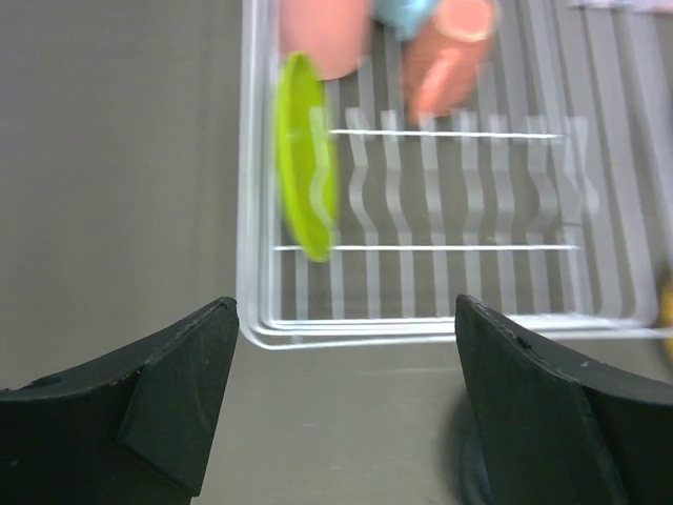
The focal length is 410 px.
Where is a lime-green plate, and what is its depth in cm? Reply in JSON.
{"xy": [307, 155], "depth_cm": 29.1}
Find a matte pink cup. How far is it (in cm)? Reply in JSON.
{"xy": [326, 28], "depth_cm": 32.9}
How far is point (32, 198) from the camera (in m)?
0.347
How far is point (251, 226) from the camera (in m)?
0.358
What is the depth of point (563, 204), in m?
0.407
